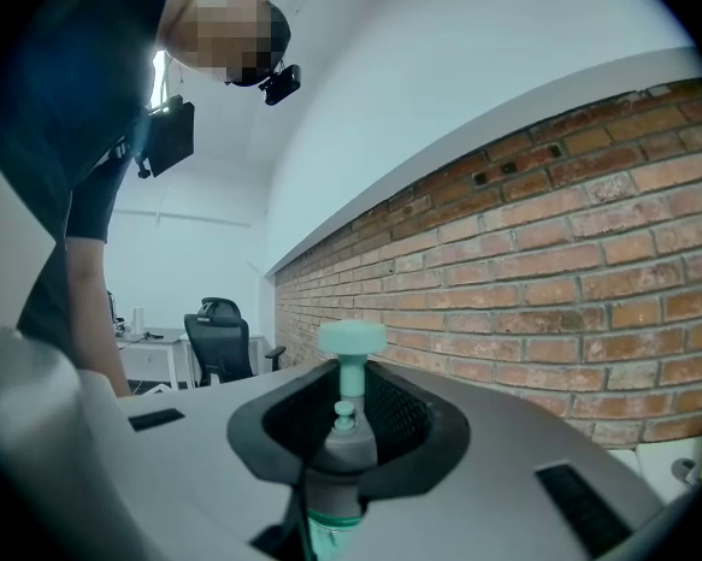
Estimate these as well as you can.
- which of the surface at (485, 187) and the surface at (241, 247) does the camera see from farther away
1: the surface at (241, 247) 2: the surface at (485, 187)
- 1: the surface at (241, 247)
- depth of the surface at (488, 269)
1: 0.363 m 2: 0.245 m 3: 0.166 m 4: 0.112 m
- 1: 0.363 m
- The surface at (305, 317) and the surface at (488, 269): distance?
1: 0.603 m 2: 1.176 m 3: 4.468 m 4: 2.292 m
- 2: 1.176 m
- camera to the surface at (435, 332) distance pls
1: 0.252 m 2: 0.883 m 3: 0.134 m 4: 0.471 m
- 4: 0.471 m
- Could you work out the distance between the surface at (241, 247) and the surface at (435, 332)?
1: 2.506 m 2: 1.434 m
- 1: 2.506 m
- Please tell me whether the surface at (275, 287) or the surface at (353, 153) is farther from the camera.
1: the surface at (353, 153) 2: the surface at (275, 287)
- 2: the surface at (275, 287)
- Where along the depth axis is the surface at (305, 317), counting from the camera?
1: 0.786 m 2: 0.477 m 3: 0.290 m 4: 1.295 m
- 4: 1.295 m
